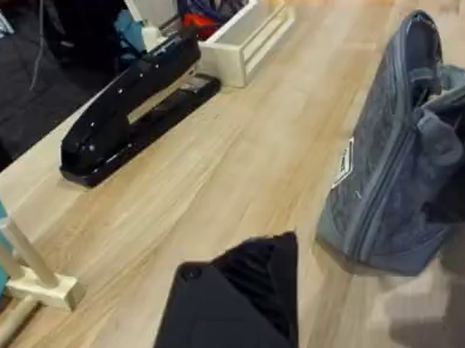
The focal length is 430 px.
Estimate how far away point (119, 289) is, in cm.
28.5
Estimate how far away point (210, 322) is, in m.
0.138
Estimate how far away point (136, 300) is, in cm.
27.7
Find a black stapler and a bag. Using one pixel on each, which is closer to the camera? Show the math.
Black stapler: at (160, 89), depth ≈ 39.8 cm
Bag: at (403, 153), depth ≈ 24.7 cm
Compare the depths: 24.7 < 39.8
Closer to the camera: bag
